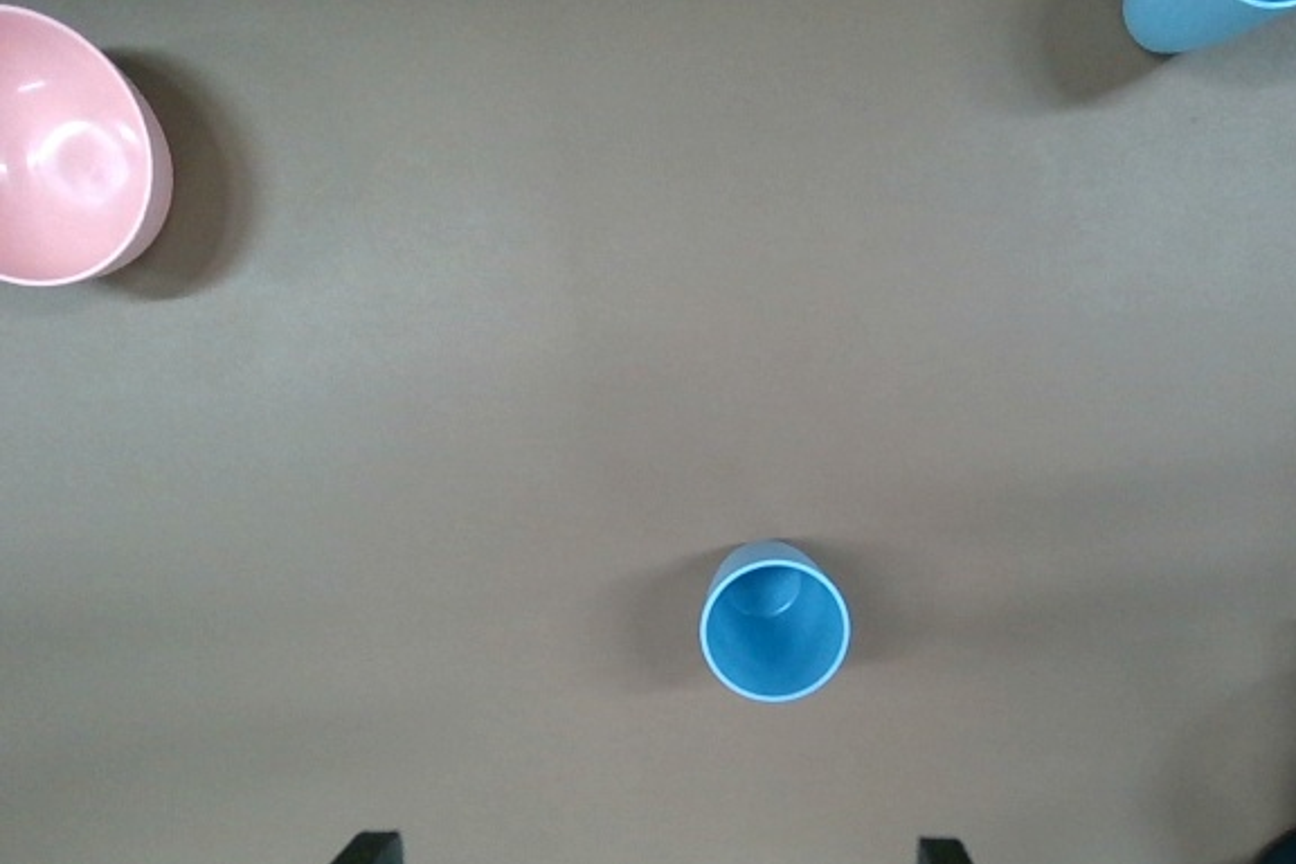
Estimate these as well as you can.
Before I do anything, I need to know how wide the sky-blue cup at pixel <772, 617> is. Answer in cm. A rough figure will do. 8 centimetres
